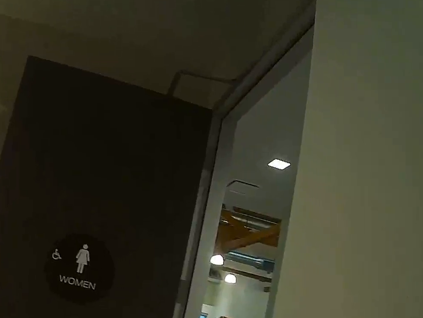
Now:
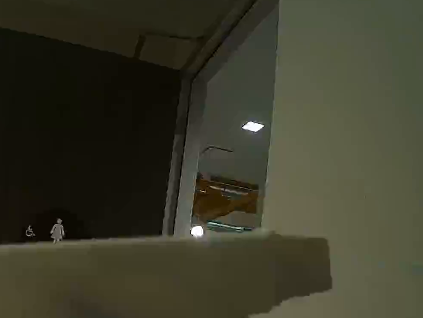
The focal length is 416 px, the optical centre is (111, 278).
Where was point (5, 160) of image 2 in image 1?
[39, 184]
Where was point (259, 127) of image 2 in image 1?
[285, 165]
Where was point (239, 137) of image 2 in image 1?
[265, 173]
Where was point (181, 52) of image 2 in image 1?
[213, 93]
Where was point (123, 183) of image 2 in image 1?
[149, 214]
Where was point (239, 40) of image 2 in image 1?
[270, 85]
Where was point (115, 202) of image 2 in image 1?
[140, 232]
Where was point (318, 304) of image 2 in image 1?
out of view
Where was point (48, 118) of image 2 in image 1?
[82, 148]
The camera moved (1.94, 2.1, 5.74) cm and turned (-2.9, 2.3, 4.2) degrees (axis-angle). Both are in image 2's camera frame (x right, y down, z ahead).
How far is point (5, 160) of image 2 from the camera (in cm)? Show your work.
Same point in image 1: (39, 184)
Lens distortion: small
With the camera's turn undone = (39, 184) rotated by (2.9, -2.3, -4.2) degrees = (13, 167)
Disparity in x = 13 - 5 = 8 px, too small to triangulate
Estimated depth ~ 170.5 cm
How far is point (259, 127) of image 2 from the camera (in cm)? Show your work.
Same point in image 1: (285, 165)
Lens distortion: too large to triangulate
Estimated depth ~ 308.5 cm
